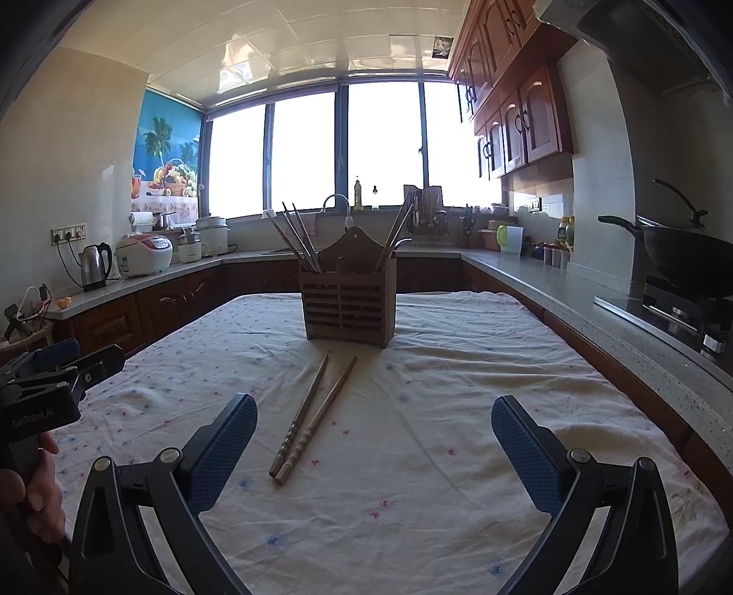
**distance from camera to pixel (498, 471) (m)? Format: JSON**
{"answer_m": 0.187}

**Give me the depth of pixel (397, 417). Give it in m. Format: JSON**
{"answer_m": 0.273}

**Verify: pixel (527, 342) has smaller depth from the camera than pixel (562, 397). Format: JSON**
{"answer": false}

**Depth to pixel (539, 208), please. Give it in m. Format: JSON**
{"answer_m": 1.453}

**If I'm looking through this camera, how far away is pixel (269, 267) (m)? Format: JSON**
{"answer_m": 1.559}

**So how far away from us is pixel (270, 433) in this picture (m)? Format: JSON**
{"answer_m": 0.244}

**Can you measure pixel (498, 471) to pixel (527, 342) (m)? Format: JSON**
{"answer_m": 0.301}

